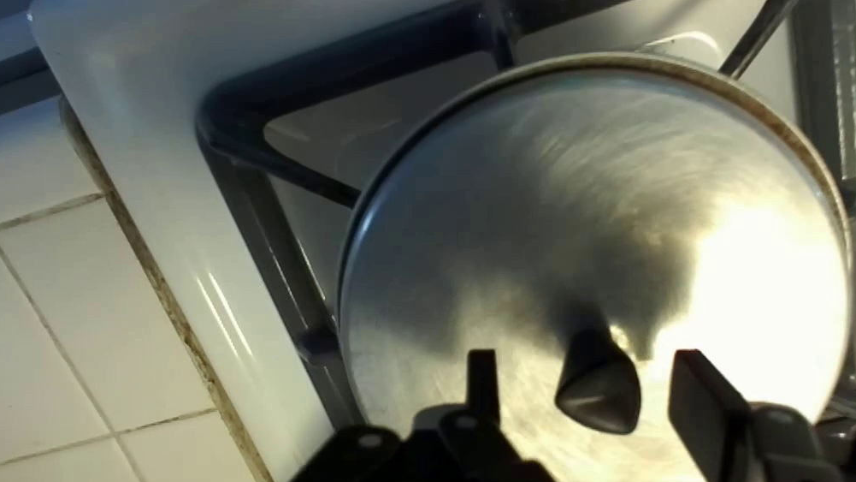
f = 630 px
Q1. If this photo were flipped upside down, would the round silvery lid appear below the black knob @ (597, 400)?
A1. yes

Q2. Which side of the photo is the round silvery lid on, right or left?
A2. right

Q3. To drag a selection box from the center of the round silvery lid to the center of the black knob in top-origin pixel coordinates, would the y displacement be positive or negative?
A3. positive

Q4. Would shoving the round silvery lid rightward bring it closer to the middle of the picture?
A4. no

